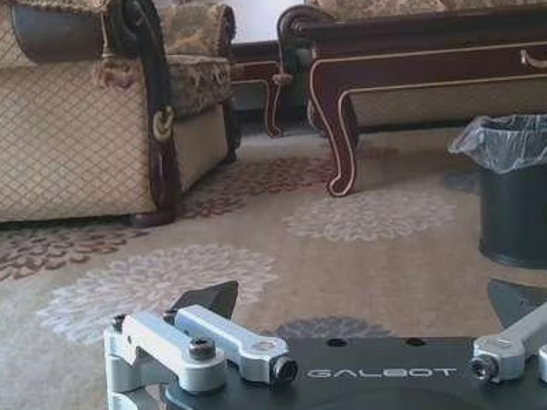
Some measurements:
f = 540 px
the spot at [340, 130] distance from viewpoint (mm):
1585
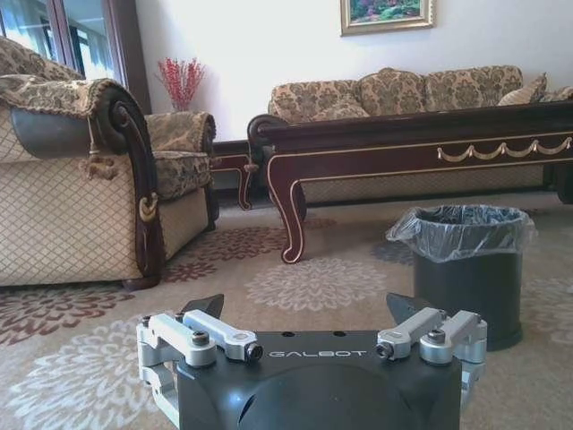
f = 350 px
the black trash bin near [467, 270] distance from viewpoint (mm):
682
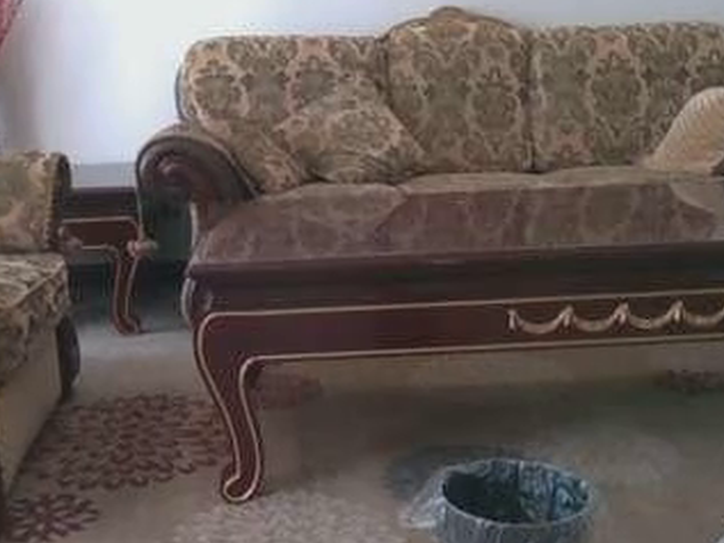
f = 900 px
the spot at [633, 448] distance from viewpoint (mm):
2082
